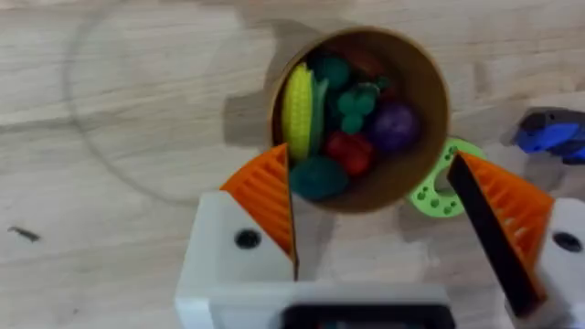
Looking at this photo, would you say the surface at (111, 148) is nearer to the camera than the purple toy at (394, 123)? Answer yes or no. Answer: no
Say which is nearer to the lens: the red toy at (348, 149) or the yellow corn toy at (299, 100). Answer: yellow corn toy
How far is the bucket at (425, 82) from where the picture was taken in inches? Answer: 10.5
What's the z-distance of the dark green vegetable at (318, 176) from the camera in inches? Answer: 10.8
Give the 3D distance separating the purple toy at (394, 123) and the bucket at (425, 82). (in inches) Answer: 1.7
